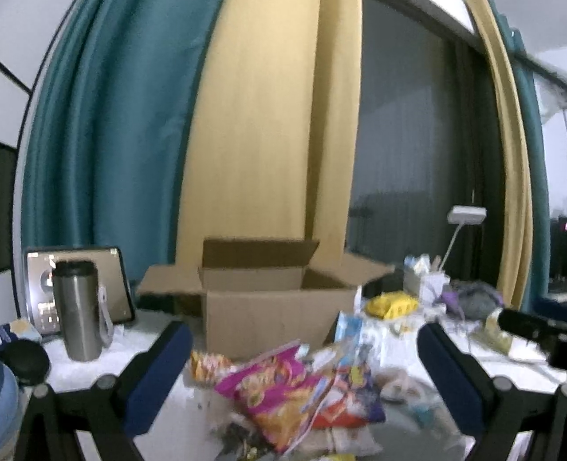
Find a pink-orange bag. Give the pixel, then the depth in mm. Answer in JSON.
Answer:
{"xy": [275, 395], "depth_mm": 226}

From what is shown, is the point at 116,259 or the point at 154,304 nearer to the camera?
the point at 116,259

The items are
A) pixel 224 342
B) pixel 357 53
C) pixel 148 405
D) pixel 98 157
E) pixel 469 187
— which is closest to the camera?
pixel 148 405

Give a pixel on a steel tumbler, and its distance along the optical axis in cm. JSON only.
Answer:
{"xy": [80, 310], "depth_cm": 31.2}

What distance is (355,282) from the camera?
50.3 centimetres

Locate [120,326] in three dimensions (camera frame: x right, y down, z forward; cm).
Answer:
(-33.1, 18.4, 45.1)

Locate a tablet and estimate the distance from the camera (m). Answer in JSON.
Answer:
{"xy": [116, 281], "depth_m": 0.488}

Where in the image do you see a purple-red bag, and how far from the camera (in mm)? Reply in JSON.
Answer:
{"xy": [351, 399], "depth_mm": 246}

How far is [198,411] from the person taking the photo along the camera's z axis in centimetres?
27.1

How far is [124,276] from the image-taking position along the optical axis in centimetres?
51.1

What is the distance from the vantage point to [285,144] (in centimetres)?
63.4

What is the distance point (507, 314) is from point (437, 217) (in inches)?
39.91

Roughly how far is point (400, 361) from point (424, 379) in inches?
2.85

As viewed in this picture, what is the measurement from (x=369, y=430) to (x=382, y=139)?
0.88 m

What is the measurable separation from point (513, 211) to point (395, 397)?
1099 millimetres

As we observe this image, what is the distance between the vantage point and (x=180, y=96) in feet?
1.87

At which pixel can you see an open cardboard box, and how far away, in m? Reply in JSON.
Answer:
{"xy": [277, 312], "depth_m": 0.413}

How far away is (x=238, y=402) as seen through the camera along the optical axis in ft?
0.79

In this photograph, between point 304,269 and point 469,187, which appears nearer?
point 304,269

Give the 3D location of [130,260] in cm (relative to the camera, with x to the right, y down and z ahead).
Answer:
(-36.0, 6.5, 56.4)

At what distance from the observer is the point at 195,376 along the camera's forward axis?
0.31m

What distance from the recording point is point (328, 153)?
0.64 m
